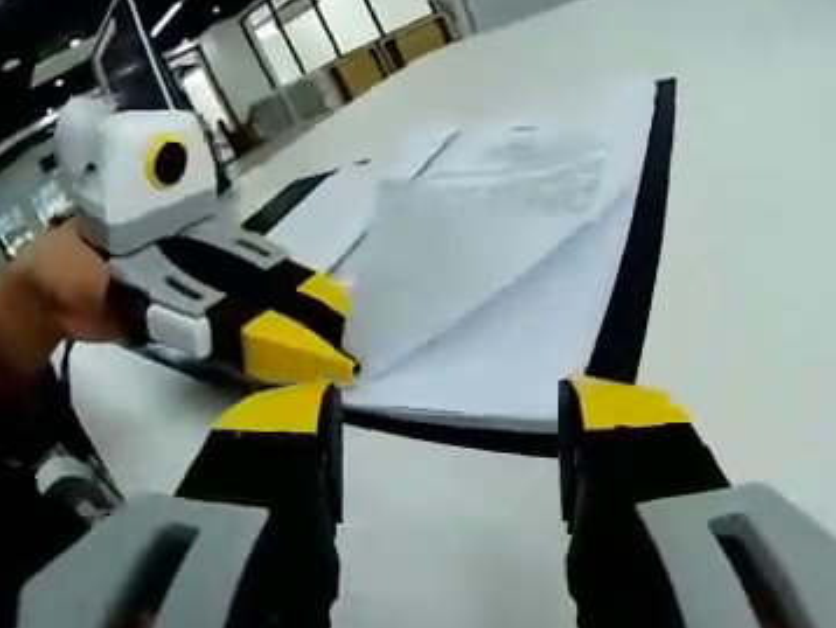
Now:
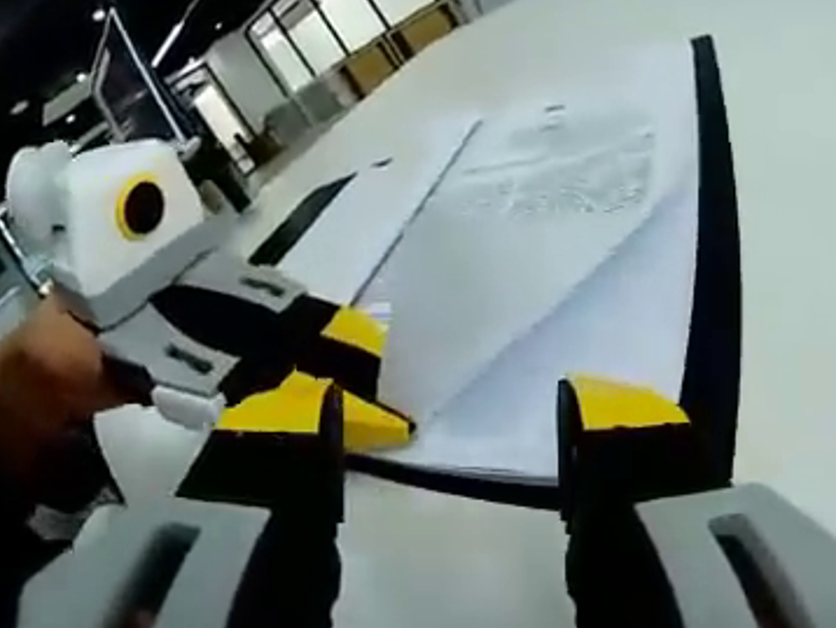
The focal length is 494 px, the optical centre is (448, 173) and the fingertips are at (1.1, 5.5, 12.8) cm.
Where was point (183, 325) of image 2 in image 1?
[181, 264]
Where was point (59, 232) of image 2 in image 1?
[92, 170]
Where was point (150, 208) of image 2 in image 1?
[175, 165]
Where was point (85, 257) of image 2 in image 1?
[113, 192]
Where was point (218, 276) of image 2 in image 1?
[216, 234]
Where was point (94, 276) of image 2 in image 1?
[118, 209]
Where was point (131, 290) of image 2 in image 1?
[144, 230]
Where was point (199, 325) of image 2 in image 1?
[195, 267]
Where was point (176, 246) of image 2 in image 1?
[187, 202]
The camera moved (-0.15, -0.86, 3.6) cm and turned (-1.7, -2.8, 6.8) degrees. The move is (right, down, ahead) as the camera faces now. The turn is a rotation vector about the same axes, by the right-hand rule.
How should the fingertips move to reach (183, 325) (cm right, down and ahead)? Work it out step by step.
Same point in image 1: (181, 264)
Lens distortion: too large to triangulate
Depth by eye ≈ 17.6 cm
Right of the camera ≈ -11.0 cm
Down from the camera ≈ 6.3 cm
From the fingertips = (right, down, depth) − fingertips = (-11.0, 6.3, 17.6) − (1.1, 5.5, 12.8) = (-12.1, 0.8, 4.8) cm
Between the fingers? no
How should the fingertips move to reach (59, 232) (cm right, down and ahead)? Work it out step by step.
Same point in image 1: (92, 170)
Lens distortion: too large to triangulate
Depth by eye ≈ 15.9 cm
Right of the camera ≈ -16.4 cm
Down from the camera ≈ 2.5 cm
From the fingertips = (right, down, depth) − fingertips = (-16.4, 2.5, 15.9) − (1.1, 5.5, 12.8) = (-17.5, -3.0, 3.1) cm
Between the fingers? no
